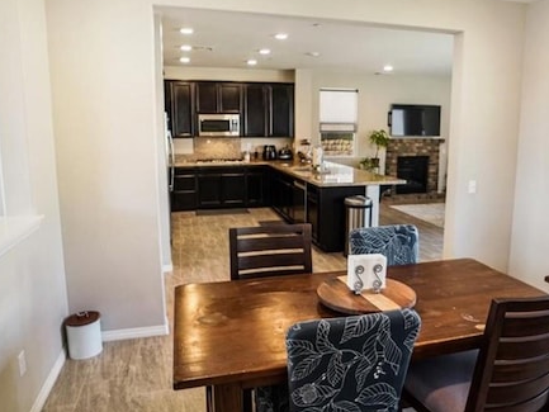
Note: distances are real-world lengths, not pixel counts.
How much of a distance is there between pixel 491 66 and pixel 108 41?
3114mm

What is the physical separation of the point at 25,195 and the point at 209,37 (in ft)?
11.6

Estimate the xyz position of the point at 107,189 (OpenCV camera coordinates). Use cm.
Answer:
(-116, -12, 314)

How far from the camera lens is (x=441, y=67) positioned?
790 cm

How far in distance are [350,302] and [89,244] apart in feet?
6.90

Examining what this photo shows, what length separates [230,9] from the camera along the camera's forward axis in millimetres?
3131

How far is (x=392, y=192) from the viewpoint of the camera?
31.3 feet

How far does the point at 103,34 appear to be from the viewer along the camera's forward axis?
9.75ft

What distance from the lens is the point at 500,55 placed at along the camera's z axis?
144 inches

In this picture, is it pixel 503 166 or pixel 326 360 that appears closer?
pixel 326 360

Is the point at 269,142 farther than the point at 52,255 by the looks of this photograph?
Yes

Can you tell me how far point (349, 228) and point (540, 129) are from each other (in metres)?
2.43

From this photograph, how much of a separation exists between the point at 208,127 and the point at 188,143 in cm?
61

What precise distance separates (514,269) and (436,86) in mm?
6492

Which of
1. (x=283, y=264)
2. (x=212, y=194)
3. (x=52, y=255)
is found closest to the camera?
(x=283, y=264)

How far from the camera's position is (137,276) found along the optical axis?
331 cm

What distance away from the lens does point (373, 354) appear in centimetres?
139

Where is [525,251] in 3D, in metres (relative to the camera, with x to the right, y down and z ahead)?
(2.34, 0.43, 3.85)

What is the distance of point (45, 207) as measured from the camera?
2.80 meters

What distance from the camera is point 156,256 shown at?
10.9 ft

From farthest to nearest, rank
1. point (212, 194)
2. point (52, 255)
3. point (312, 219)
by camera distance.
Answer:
1. point (212, 194)
2. point (312, 219)
3. point (52, 255)

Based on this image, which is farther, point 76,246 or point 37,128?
point 76,246

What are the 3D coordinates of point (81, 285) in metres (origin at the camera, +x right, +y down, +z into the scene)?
(-1.36, 0.57, 3.25)
